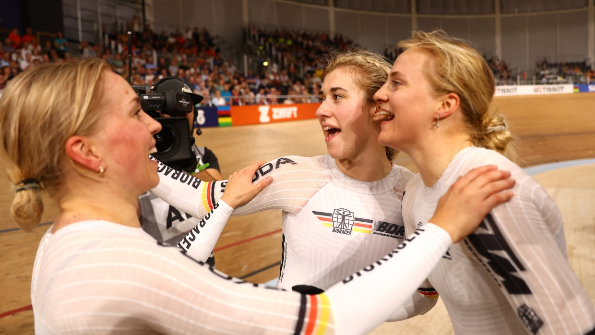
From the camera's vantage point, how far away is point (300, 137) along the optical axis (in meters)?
12.0

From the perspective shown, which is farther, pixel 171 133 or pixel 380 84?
pixel 171 133

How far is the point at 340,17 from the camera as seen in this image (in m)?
25.2

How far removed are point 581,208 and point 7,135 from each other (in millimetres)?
7325

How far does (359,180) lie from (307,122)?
1310 centimetres

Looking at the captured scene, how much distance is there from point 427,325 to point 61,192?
9.57ft

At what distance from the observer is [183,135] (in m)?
2.31

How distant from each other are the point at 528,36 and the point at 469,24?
12.5 ft

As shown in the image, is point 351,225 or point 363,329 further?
point 351,225

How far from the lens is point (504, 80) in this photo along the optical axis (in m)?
23.8

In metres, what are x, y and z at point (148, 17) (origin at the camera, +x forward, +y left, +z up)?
(17.30, 6.37, 6.43)

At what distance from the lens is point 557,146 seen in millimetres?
11469

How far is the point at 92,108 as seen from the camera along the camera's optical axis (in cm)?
106

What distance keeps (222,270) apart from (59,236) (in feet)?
10.9

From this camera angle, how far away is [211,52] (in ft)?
56.2

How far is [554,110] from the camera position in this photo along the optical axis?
15227mm

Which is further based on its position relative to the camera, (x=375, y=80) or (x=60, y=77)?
(x=375, y=80)

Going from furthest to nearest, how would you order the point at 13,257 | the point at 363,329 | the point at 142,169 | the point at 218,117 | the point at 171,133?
1. the point at 218,117
2. the point at 13,257
3. the point at 171,133
4. the point at 142,169
5. the point at 363,329

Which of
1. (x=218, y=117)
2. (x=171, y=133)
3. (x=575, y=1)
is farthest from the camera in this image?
(x=575, y=1)

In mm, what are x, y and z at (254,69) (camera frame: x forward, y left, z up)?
(18594, 1980, 4502)

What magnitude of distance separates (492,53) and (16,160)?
99.8 ft

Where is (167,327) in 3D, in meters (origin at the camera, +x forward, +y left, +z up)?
(0.92, 0.30, -0.37)

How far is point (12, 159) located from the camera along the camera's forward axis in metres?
1.10
